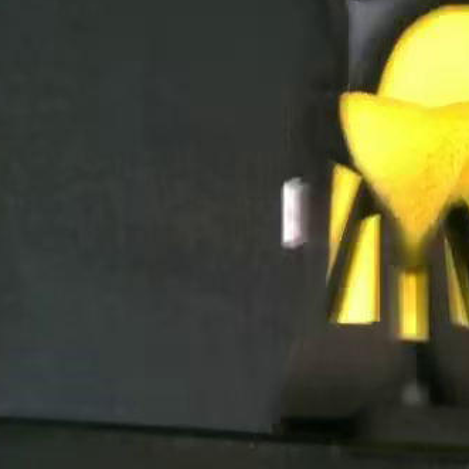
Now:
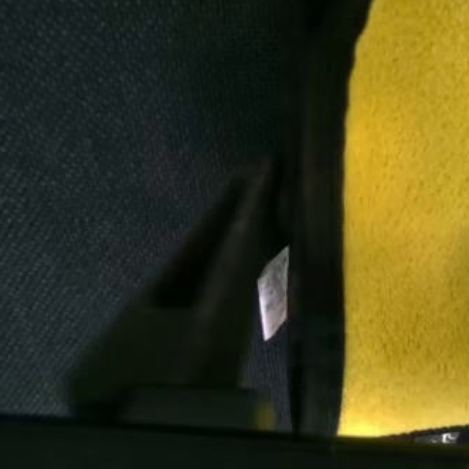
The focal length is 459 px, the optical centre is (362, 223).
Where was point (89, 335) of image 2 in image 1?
[175, 230]
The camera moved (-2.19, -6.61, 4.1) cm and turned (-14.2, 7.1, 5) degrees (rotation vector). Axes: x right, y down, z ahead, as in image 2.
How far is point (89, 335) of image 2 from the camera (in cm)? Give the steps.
Match in image 1: (175, 230)
Lens distortion: small
Corrected for the turn = (175, 230) rotated by (14.2, -7.1, -5) degrees = (95, 132)
Shift in y = 132 - 335 = -203 px
Pixels from centre = 132 - 223 = -91 px
Depth = (focal length × move down - pixels from centre × move ahead) / shift = (459 × (-6.61) - (-91) × 4.1) / (-203) = (-3033.99 - (-373.1)) / (-203) = -2660.89 / (-203) = 13.1 cm
